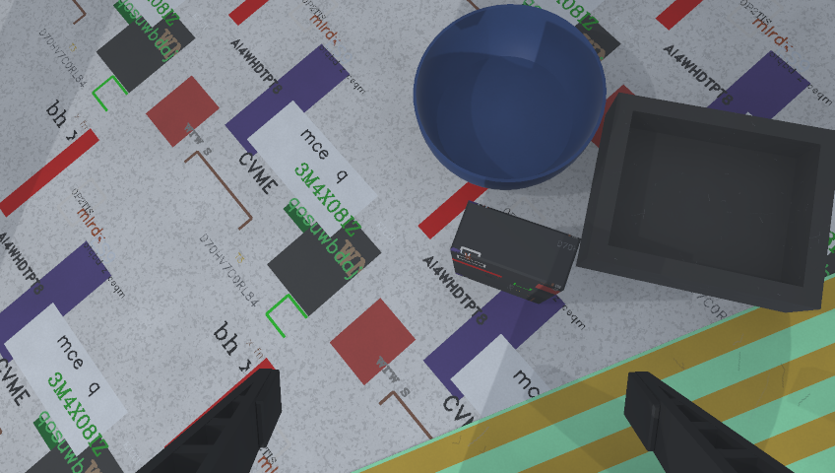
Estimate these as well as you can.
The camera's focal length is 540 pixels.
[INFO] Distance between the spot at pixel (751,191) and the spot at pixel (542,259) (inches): 5 inches
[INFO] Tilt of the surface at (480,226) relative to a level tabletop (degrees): 0 degrees
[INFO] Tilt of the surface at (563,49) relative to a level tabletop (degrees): 77 degrees
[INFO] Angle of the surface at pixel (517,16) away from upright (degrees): 3 degrees
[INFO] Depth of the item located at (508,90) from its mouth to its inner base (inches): 1 inch
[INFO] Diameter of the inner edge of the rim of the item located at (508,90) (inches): 3 inches
